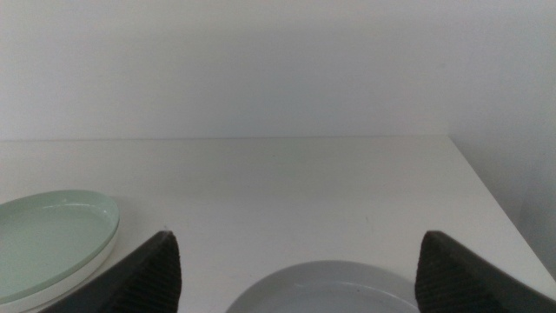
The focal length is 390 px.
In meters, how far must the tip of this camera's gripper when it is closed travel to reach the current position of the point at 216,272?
0.269

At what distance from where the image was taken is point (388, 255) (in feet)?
1.255

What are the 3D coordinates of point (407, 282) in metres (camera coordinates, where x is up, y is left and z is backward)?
(-0.106, -0.116, -0.337)

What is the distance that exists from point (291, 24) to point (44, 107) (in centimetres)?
43.2

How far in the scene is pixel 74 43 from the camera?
2.000ft

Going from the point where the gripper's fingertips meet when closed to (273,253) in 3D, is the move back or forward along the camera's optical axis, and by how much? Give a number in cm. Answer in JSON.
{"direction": "forward", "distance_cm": 27.4}

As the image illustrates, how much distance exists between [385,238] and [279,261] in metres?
0.114

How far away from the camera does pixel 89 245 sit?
0.411 meters

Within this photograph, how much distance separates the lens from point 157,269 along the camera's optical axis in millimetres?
100

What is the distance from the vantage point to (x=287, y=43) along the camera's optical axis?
0.591 meters

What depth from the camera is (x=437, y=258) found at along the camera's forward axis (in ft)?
0.345

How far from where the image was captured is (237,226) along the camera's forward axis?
0.437m

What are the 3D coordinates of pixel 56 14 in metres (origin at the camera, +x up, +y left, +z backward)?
(0.216, 0.324, -0.592)

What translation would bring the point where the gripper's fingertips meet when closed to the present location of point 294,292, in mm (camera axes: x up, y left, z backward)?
(-85, -12, -223)

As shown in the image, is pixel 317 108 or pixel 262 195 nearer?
pixel 262 195

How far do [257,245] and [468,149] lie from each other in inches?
16.96

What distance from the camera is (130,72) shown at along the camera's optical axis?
0.626 metres

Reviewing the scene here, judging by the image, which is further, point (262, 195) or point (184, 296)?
point (262, 195)

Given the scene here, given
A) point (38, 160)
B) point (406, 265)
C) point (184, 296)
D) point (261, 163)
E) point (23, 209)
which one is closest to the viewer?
point (184, 296)

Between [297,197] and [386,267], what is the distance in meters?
0.152

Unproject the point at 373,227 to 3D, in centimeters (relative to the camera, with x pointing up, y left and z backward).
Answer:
(-7.5, -11.0, -42.6)

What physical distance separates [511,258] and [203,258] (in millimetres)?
294

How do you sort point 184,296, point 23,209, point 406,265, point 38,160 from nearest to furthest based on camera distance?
point 184,296 → point 406,265 → point 23,209 → point 38,160

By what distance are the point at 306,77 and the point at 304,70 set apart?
0.44 inches

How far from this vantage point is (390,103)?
0.624m

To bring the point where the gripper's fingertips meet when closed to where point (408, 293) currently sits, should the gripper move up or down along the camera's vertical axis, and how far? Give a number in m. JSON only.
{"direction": "down", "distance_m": 0.082}

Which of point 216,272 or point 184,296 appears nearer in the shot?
point 184,296
